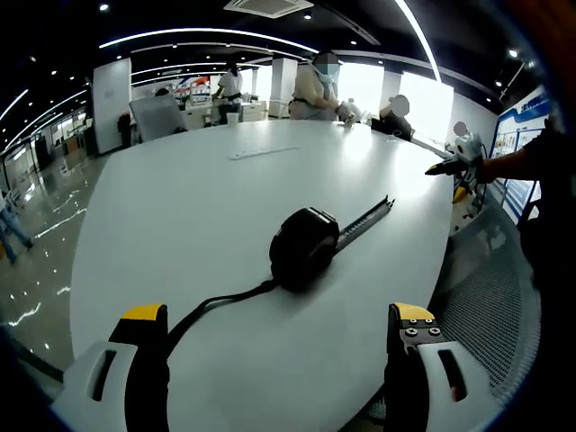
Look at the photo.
depth of pixel (x=298, y=113) relative to the tape measure at pixel (x=305, y=247), how much more
No need to be exact. Say it as you would aloud. -> one hundred twenty-nine centimetres
depth of pixel (x=378, y=76) relative to pixel (x=304, y=76), how much more
No need to be exact. Say it as you would aloud. -> two hundred thirty-two centimetres
depth of pixel (x=330, y=130) relative to pixel (x=145, y=260), how much more
No need to be exact. Say it as you would aloud. -> eighty-eight centimetres
depth of pixel (x=233, y=212) relative to pixel (x=215, y=274), how much more
No need to be exact. Say it as you would aloud. -> eleven centimetres
Tell me the distance between pixel (x=304, y=76) and the tape measure at pixel (x=305, y=247). No need to be exact. Say it as you would aloud. -> one hundred seventy-two centimetres
How far does pixel (x=298, y=113) sit from pixel (x=330, y=130)? No need to be exact. Say it as you would aloud. -> fifty-four centimetres
